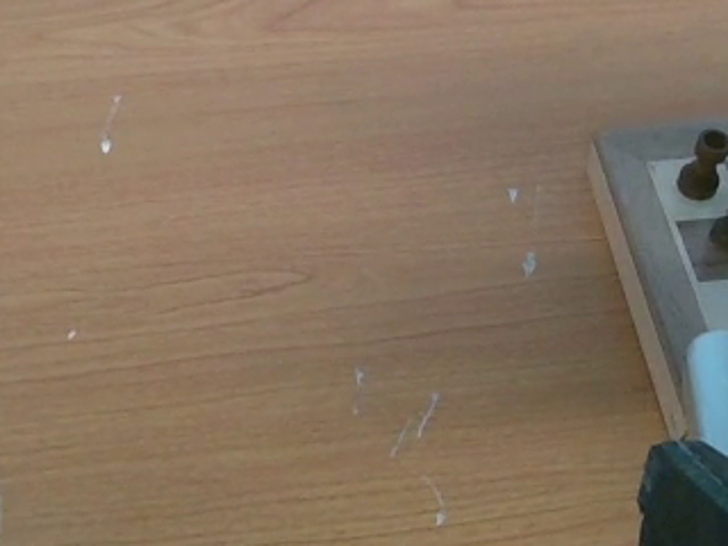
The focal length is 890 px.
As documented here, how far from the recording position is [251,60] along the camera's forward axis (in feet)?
1.560

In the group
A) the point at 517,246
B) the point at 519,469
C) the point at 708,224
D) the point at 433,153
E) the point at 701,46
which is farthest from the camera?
the point at 701,46

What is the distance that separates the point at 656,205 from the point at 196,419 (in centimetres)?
21.5

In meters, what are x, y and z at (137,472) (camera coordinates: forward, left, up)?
(0.360, 0.091, -0.079)

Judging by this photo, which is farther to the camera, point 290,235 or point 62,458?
point 290,235

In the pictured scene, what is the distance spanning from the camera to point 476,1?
494mm

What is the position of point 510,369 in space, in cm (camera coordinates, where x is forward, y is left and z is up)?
(37.9, -6.0, -3.9)

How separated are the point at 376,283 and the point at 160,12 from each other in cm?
21.9

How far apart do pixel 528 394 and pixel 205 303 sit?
144 millimetres

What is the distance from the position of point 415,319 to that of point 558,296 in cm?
6.3

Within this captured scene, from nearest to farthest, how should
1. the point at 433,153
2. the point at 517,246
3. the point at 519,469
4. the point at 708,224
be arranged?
the point at 519,469
the point at 708,224
the point at 517,246
the point at 433,153

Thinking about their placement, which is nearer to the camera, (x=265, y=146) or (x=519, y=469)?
(x=519, y=469)

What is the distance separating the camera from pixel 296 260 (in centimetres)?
40.9

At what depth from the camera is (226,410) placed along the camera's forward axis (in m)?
0.373

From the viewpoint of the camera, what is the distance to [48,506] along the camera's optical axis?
354 millimetres

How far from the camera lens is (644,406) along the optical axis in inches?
14.57

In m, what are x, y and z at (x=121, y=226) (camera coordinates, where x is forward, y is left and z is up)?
(0.421, 0.116, 0.022)

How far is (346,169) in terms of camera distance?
1.428ft

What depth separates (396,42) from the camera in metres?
0.479

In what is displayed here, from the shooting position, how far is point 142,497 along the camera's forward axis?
1.166 ft

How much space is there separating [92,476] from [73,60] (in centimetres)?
24.0

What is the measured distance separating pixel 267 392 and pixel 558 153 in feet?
0.599

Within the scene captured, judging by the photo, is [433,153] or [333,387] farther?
[433,153]
